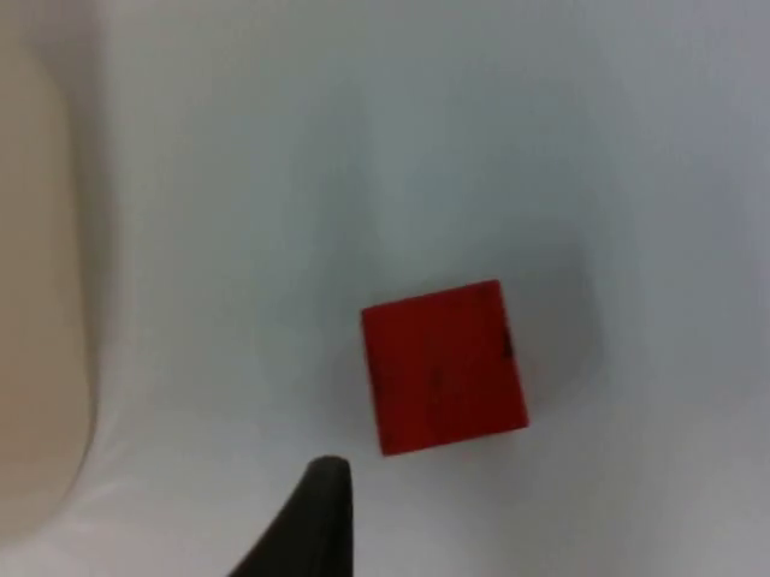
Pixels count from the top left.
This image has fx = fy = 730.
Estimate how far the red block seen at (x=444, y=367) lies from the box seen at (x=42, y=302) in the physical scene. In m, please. 0.15
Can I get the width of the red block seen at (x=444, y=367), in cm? 5
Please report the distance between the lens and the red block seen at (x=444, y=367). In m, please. 0.23
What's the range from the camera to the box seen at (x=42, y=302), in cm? 27
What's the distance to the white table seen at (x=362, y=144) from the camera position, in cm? 31
